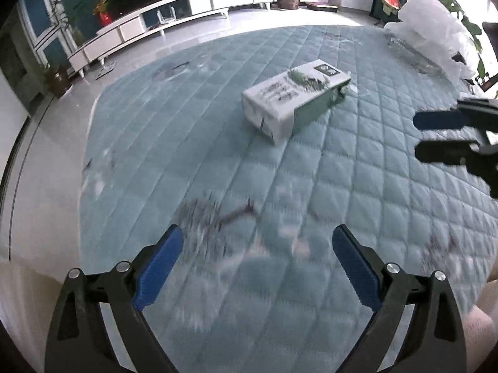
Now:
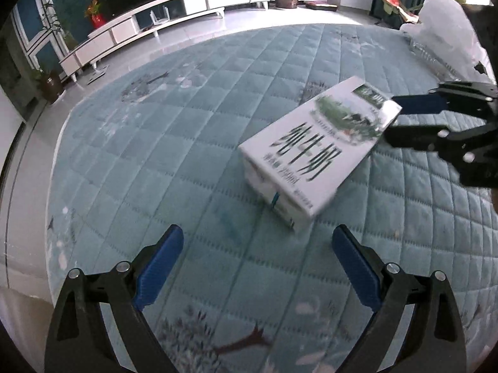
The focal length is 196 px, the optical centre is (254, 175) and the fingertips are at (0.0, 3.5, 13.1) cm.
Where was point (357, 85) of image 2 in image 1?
[319, 64]
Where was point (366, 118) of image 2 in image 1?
[319, 81]
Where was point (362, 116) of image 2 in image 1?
[317, 80]
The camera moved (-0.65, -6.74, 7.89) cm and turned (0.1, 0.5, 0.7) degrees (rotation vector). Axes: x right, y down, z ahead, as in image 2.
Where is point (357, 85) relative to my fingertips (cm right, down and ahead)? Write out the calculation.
In image 1: (319, 64)
Lens distortion: too large to triangulate
Depth ≈ 13.2 cm
Right of the camera ≈ 8.4 cm
Down from the camera ≈ -7.3 cm
Offset = (right, down, depth) − fingertips = (8.4, -7.3, 13.2) − (0.0, 3.5, 13.1) = (8.4, -10.8, 0.1) cm
Between the fingers? no
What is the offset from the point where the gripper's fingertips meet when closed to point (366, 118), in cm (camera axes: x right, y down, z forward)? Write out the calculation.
In image 1: (319, 81)
Lens distortion: too large to triangulate
Depth ≈ 11.3 cm
Right of the camera ≈ 7.6 cm
Down from the camera ≈ -3.8 cm
Offset = (right, down, depth) − fingertips = (7.6, -3.8, 11.3) − (0.0, 3.5, 13.1) = (7.6, -7.3, -1.8) cm
Between the fingers? no
